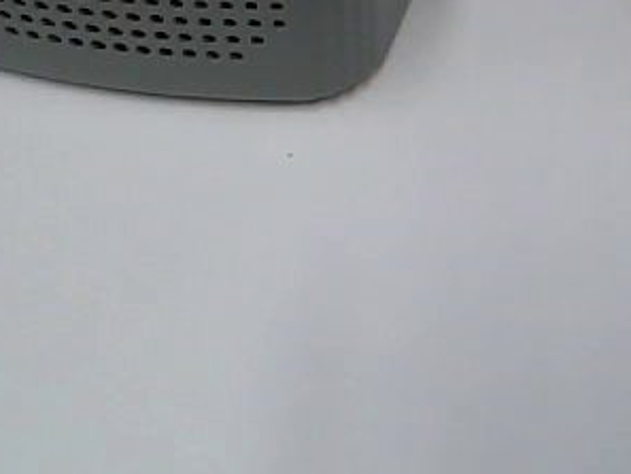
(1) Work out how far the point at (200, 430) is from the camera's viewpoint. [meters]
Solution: 0.362
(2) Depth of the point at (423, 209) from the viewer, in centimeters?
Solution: 40.5
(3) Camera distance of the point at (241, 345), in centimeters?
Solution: 37.8
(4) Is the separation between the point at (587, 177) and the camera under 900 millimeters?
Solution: Yes.
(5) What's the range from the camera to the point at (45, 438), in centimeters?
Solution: 36.4
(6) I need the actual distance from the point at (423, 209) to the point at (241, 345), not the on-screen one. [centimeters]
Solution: 8.8
